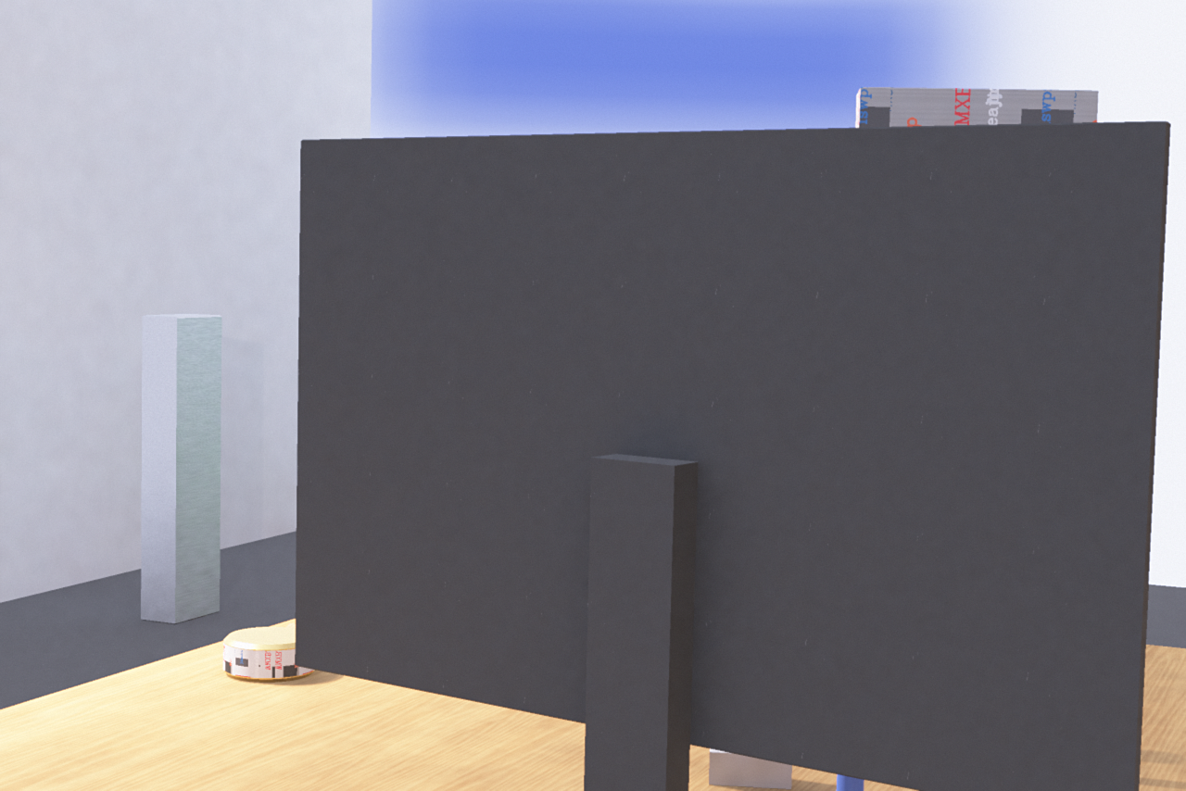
At what distance from the camera does the can @ (262, 655) appear (m)?

1.63

Depth to the block @ (747, 772), please. In m, please.

1.35

How far off is the block @ (747, 772) from the can @ (262, 655) (m)?

0.50

What's the camera's distance to the spot at (616, 785) (m)?

1.02

What is the distance between the camera and the spot at (222, 176) (m)?

5.85

Distance of the spot at (455, 508) from the lens (m)?

1.11

Estimate depth: the spot at (691, 784). In m, please.

1.36

